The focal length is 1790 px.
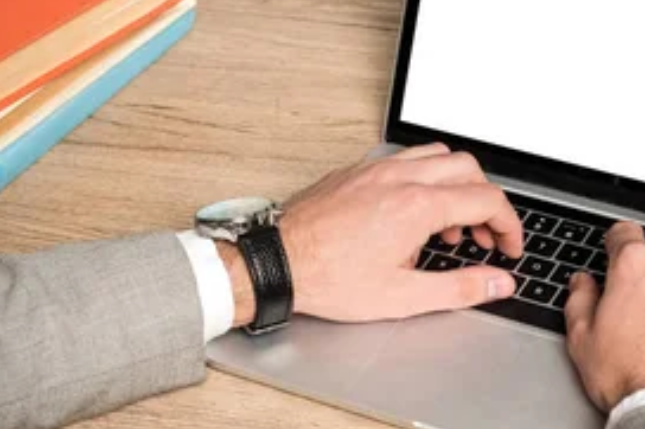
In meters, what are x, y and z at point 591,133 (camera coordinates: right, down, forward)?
(0.22, -0.06, 1.44)

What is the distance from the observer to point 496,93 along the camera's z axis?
1470mm

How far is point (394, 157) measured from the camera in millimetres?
1395

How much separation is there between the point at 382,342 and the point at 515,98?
283 millimetres

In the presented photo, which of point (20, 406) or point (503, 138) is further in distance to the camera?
point (503, 138)

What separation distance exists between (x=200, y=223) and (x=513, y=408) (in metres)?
0.29

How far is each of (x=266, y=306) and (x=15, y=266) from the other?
0.18 m

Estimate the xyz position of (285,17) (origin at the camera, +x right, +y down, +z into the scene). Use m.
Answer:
(-0.03, -0.19, 1.70)

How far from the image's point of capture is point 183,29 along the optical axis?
1.67 meters

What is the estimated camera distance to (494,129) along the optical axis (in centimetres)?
147

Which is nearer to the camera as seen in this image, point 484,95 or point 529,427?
point 529,427

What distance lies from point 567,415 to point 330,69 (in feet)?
1.72

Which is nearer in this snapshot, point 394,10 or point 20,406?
point 20,406

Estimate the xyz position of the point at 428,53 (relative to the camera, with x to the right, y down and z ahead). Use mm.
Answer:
(88, -134, 1493)

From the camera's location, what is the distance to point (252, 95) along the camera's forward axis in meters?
1.59

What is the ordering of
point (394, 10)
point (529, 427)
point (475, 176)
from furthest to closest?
point (394, 10), point (475, 176), point (529, 427)

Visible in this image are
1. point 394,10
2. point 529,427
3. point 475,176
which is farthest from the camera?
point 394,10

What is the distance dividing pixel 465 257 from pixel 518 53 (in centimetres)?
19

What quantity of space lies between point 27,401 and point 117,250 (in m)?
0.14

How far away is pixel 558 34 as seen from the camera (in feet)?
4.73

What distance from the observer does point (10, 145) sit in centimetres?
148

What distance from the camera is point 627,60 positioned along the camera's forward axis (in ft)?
4.65

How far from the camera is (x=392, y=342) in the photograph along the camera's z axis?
1282 mm
